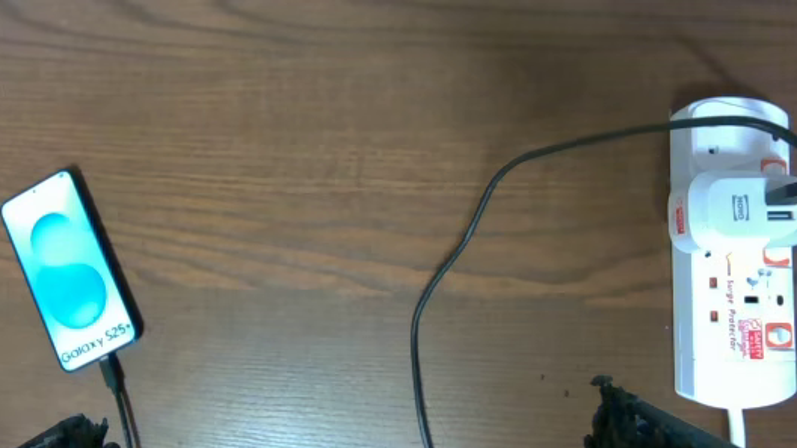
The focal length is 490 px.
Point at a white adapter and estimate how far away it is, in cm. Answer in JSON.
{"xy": [735, 234], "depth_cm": 28.4}
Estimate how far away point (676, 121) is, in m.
0.330
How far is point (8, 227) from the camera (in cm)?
41.3
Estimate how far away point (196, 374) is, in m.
0.389
